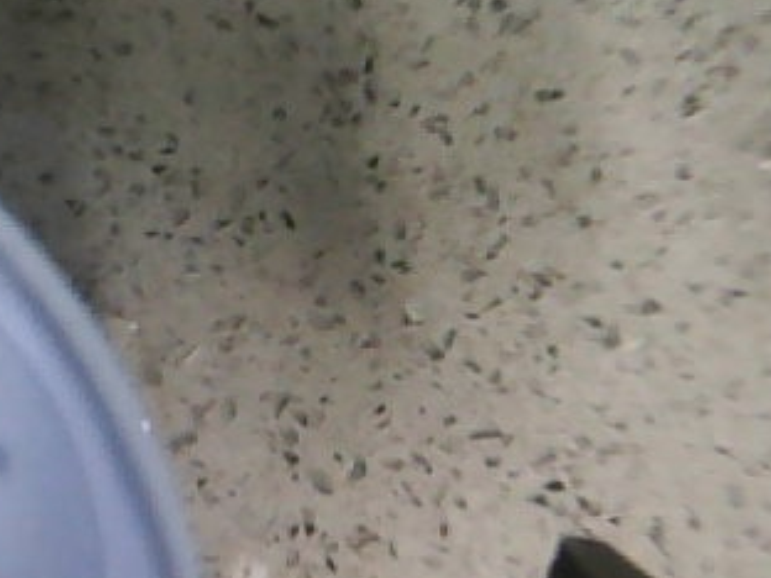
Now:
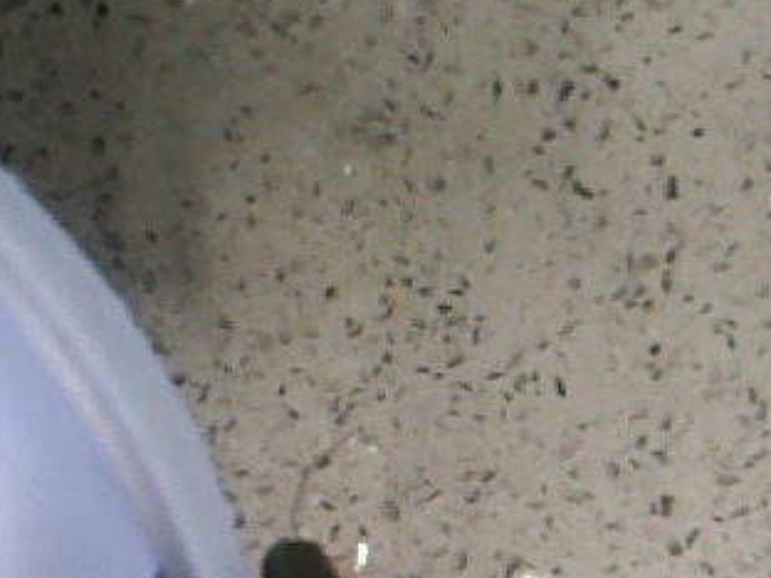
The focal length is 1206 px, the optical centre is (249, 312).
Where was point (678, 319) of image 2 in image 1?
[390, 125]
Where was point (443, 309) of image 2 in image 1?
[159, 168]
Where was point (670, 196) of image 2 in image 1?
[356, 4]
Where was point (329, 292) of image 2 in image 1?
[47, 176]
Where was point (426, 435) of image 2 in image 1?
[170, 293]
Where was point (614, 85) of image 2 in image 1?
out of view
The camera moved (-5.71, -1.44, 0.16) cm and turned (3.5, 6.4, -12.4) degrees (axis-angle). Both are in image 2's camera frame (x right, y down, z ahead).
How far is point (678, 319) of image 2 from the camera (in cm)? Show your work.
Same point in image 1: (390, 125)
Lens distortion: small
Without the rotation = (390, 125) rotated by (-3.5, -6.4, 12.4) degrees = (283, 220)
Shift in x = 283 - 678 = -395 px
Pixels from centre = 283 - 249 = 34 px
Depth = (focal length × move right - pixels from centre × move ahead) / shift = (1206 × (-5.71) - 34 × 0.16) / (-395) = (-6886.26 - 5.44) / (-395) = -6891.7 / (-395) = 17.4 cm
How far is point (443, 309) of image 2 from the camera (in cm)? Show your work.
Same point in image 1: (159, 168)
Lens distortion: small
Without the rotation = (159, 168) rotated by (-3.5, -6.4, 12.4) degrees = (49, 210)
Shift in x = 49 - 443 = -394 px
Pixels from centre = 49 - 249 = -200 px
Depth = (focal length × move right - pixels from centre × move ahead) / shift = (1206 × (-5.71) - (-200) × 0.16) / (-394) = (-6886.26 - (-32)) / (-394) = -6854.26 / (-394) = 17.4 cm
